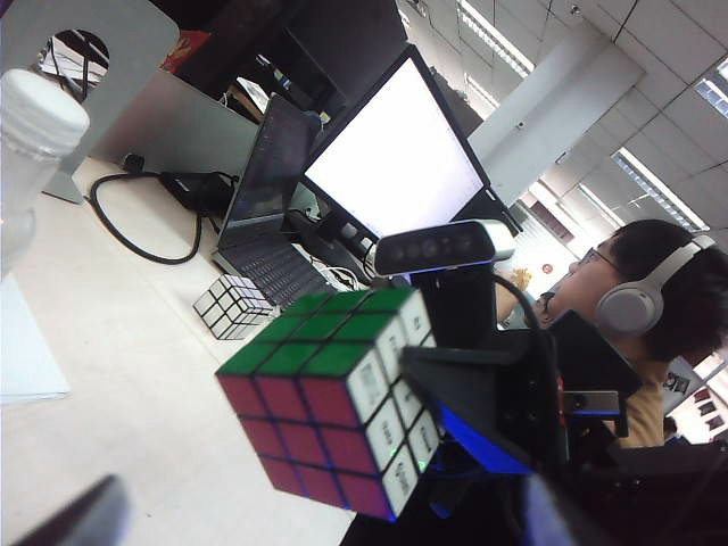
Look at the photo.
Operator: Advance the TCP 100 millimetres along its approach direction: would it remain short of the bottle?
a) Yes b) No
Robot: a
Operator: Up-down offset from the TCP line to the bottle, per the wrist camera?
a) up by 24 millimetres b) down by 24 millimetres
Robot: a
